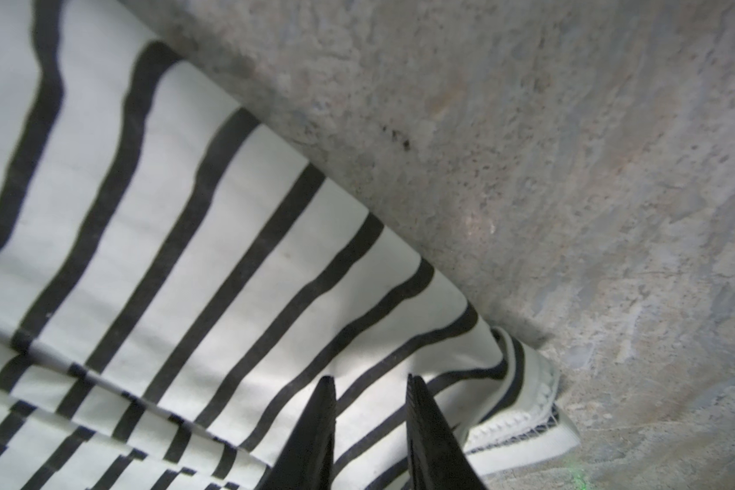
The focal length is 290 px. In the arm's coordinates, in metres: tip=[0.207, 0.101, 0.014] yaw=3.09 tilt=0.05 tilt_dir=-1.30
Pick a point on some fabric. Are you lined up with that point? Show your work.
Fabric: pixel (165, 273)
Going straight down, the gripper lands at: (366, 382)
Offset right in the picture ≈ -0.055 m
Offset up in the picture ≈ 0.041 m
Picture right, in the arm's axes = (cos(yaw), sin(yaw)) = (cos(3.09), sin(3.09)) = (-0.999, 0.052)
Picture up, in the arm's axes = (-sin(yaw), cos(yaw)) = (-0.052, -0.999)
Move = offset right × picture right + offset up × picture up = -0.055 × (-0.999, 0.052) + 0.041 × (-0.052, -0.999) = (0.053, -0.044) m
Goal = tip + move = (0.207, 0.101) + (0.053, -0.044) = (0.260, 0.057) m
Distance to move = √(0.053² + (-0.044)²) = 0.069 m
Lined up (within 0.02 m)? 0.069 ≥ 0.02, so no
